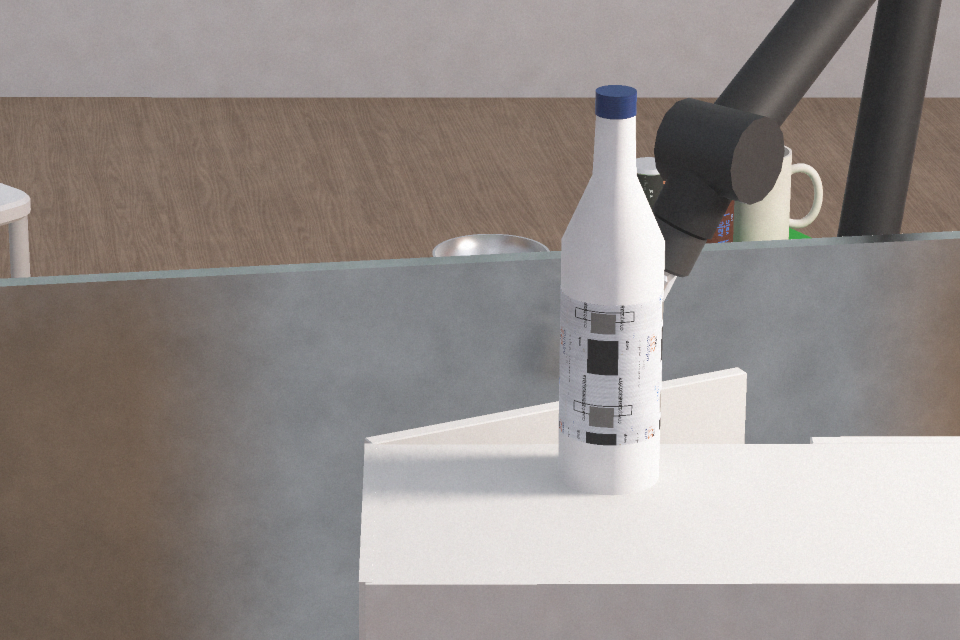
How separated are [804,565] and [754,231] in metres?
1.393

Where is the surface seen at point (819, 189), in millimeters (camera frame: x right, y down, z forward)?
(383, -147, 3695)

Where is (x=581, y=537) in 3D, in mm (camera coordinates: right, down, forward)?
(73, 157, 2361)

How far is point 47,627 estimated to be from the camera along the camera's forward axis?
2.921 m

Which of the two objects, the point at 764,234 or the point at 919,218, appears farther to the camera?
the point at 919,218

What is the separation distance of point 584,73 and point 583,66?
0.015 meters

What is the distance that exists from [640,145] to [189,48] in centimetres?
97.2

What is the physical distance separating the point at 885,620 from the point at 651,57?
451.8 centimetres

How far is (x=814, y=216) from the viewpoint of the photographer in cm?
370.7

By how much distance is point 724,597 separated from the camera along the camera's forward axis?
2.293m

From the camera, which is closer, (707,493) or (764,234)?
(707,493)

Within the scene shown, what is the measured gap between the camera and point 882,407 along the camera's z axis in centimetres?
297.9

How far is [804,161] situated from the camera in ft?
20.952

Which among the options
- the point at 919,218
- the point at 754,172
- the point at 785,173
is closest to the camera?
the point at 754,172

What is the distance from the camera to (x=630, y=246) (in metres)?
2.369

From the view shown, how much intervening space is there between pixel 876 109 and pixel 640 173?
510 mm

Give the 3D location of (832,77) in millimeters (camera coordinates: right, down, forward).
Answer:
(729, -501, 6778)

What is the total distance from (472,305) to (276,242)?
10.069 ft

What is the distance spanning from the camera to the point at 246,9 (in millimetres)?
6707

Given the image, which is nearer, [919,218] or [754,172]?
[754,172]

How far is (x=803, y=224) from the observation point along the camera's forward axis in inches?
146.08

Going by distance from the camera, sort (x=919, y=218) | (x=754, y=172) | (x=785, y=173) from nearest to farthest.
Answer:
(x=754, y=172), (x=785, y=173), (x=919, y=218)

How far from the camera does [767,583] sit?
2290 millimetres
